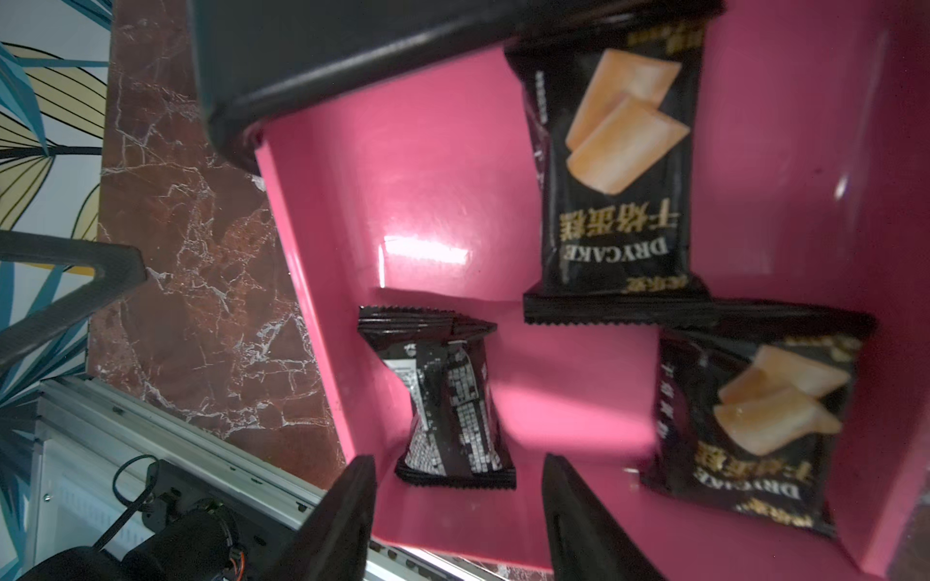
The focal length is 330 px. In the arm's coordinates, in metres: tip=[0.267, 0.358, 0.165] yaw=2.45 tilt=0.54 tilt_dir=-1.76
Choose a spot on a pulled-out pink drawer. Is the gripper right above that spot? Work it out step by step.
Pulled-out pink drawer: pixel (428, 200)
Going straight down, the gripper lands at: (481, 427)
Offset right in the image ~ -0.018 m
Offset up in the image ~ 0.080 m
Image right, in the arm's axes = (cos(yaw), sin(yaw)) = (cos(2.45), sin(2.45)) = (-0.770, 0.638)
Image up, in the arm's axes = (-sin(yaw), cos(yaw)) = (-0.638, -0.770)
Move = offset right * image right + offset up * image up = -0.018 * (-0.770, 0.638) + 0.080 * (-0.638, -0.770) = (-0.037, -0.073) m
Goal = tip + move = (0.267, 0.358) + (-0.037, -0.073) = (0.230, 0.285) m
Length of the move = sqrt((-0.037)**2 + (-0.073)**2) = 0.082 m
Lined up (within 0.02 m)? 0.082 >= 0.02, so no
